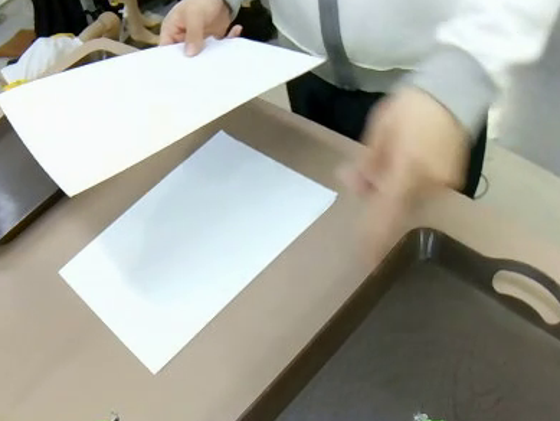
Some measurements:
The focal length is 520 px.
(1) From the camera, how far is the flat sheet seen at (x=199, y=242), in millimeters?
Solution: approx. 616 millimeters
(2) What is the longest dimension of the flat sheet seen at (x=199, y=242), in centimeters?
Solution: approx. 29.9 centimeters
